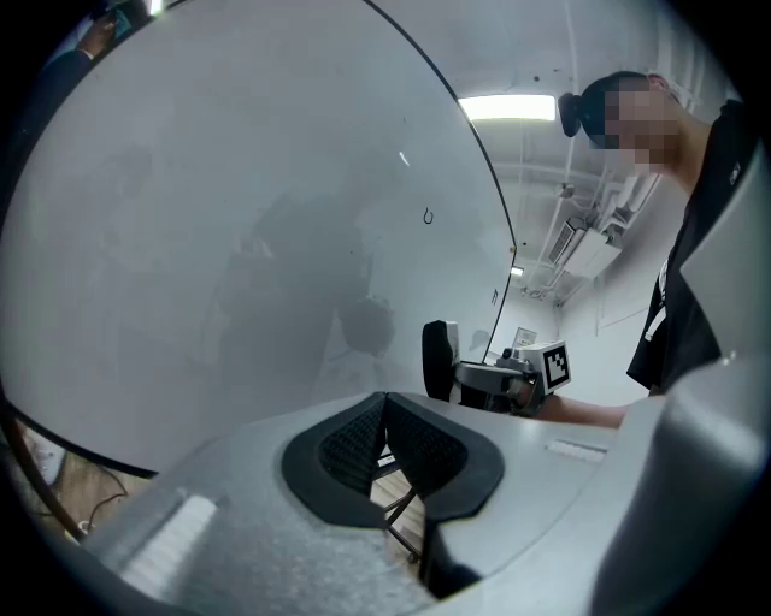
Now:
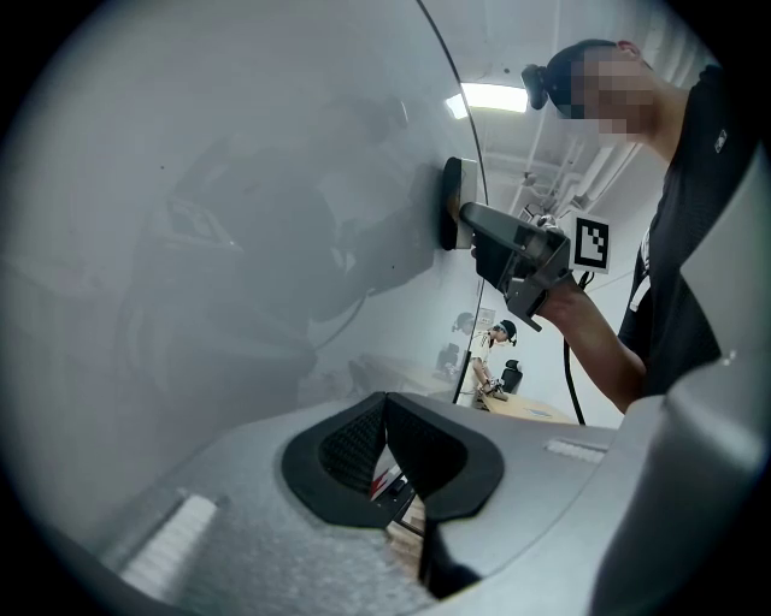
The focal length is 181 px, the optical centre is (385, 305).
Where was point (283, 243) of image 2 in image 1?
[267, 231]
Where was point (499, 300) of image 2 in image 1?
[541, 321]
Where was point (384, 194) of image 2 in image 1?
[338, 203]
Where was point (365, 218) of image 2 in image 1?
[321, 219]
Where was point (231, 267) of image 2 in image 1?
[243, 240]
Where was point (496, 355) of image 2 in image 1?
hidden
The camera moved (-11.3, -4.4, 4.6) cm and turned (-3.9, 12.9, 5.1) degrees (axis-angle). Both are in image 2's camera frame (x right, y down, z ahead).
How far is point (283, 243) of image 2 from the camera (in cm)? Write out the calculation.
Same point in image 1: (267, 231)
Lens distortion: too large to triangulate
Depth ≈ 8.0 cm
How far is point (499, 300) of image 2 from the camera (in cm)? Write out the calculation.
Same point in image 1: (541, 321)
Lens distortion: too large to triangulate
Depth ≈ 439.9 cm
